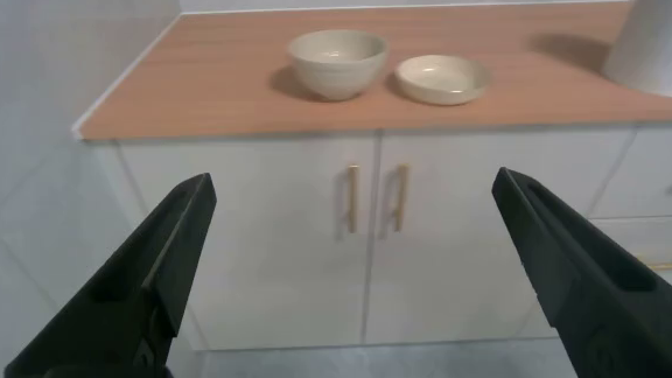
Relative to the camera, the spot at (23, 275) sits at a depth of 0.376 m.
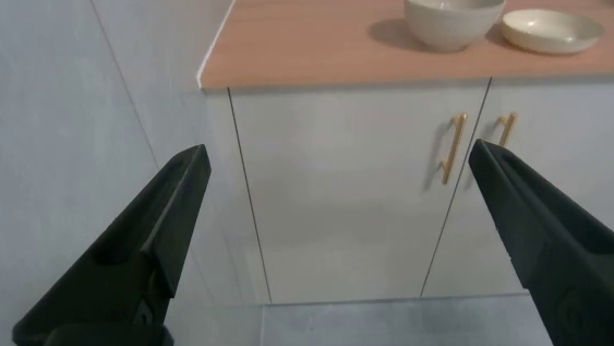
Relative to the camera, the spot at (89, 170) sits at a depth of 0.211 m.
